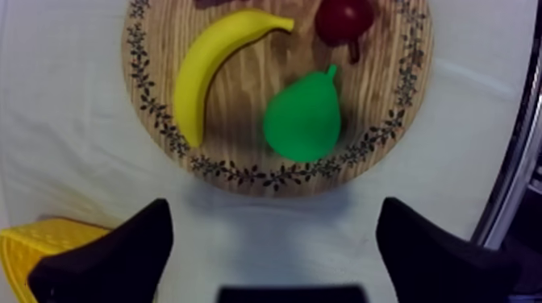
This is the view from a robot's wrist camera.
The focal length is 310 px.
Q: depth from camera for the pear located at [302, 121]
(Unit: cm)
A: 27.3
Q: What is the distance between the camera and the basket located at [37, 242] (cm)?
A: 30.1
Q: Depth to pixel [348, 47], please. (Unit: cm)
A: 30.0
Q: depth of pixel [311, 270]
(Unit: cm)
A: 37.6
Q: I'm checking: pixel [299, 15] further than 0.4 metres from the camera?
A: nope
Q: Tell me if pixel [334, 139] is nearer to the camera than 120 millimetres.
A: nope
